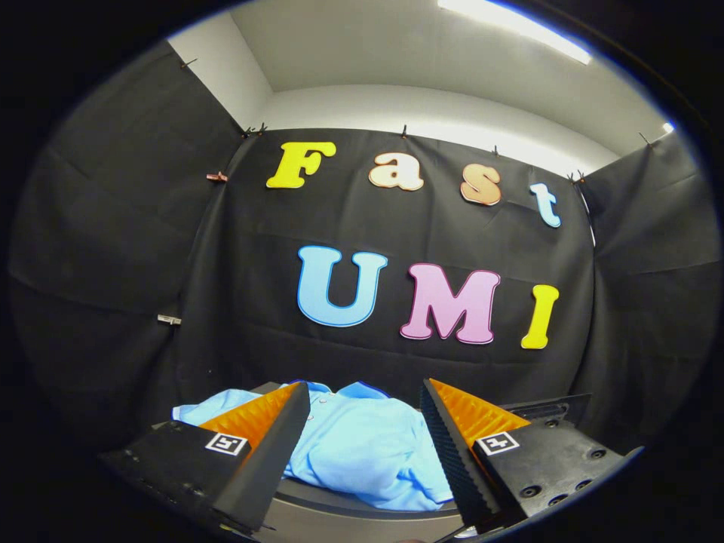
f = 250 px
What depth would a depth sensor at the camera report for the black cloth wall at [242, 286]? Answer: 0.911 m.
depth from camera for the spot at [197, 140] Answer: 0.775 m.
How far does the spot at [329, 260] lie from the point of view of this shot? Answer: 0.928 m.
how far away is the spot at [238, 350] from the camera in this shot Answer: 0.860 m.
